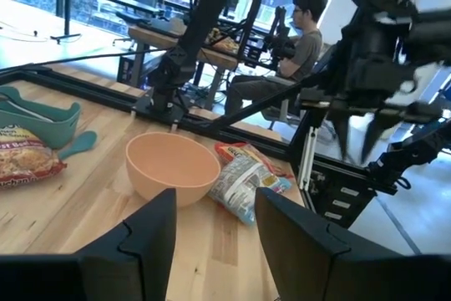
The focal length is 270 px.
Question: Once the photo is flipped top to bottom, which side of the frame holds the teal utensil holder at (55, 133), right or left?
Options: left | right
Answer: left

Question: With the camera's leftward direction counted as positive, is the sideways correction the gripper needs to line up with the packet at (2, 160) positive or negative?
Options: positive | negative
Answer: positive

